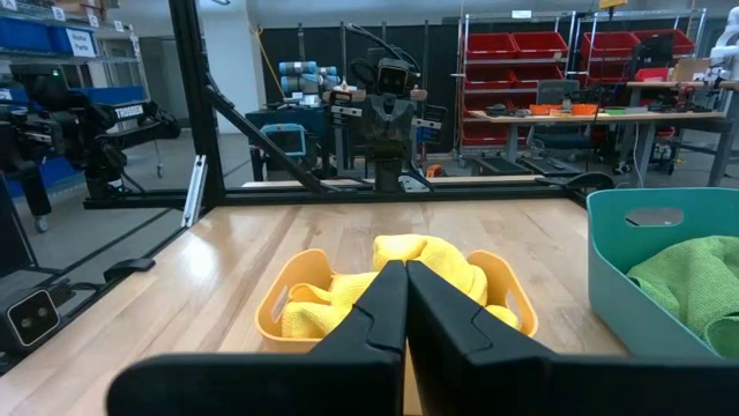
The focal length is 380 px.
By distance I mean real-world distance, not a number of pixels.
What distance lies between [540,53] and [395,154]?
4197 mm

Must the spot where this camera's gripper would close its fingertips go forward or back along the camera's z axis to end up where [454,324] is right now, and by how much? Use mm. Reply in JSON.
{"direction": "back", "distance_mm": 41}

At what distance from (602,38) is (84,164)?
4999 mm

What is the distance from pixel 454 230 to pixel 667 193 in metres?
0.292

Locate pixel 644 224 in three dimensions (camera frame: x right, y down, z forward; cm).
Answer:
(30.2, 1.5, 40.7)

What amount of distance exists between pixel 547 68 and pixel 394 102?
4.380 m

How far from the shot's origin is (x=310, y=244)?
58.5cm

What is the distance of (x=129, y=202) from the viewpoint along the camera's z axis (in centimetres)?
78.6

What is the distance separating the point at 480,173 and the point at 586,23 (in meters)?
3.113

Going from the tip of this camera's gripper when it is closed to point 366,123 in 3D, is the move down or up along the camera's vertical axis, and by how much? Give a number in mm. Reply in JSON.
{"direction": "up", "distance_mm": 153}

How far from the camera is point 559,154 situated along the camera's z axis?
376.3 cm

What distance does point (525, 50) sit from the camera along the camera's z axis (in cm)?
416.1

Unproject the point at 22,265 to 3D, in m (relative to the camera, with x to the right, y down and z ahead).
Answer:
(-2.250, 0.351, 2.393)

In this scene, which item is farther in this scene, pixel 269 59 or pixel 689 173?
pixel 269 59

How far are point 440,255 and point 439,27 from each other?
4668 millimetres

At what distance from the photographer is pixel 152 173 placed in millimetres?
4343

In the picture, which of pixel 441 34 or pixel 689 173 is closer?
pixel 689 173

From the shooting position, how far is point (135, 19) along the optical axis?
424.7 cm

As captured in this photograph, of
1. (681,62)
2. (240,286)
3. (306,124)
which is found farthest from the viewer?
(681,62)

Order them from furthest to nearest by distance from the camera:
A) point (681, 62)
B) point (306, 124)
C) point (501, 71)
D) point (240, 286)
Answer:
point (501, 71)
point (681, 62)
point (306, 124)
point (240, 286)

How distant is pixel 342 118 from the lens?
590 mm

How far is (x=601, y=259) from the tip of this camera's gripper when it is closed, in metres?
0.321

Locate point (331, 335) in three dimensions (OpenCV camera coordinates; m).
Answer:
(-0.007, 0.021, 0.064)

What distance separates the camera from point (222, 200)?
0.780m

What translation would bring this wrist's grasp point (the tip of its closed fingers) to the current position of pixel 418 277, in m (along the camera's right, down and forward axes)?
(0.001, -0.002, -0.018)

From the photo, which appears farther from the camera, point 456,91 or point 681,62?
point 456,91

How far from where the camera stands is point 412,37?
446.7 centimetres
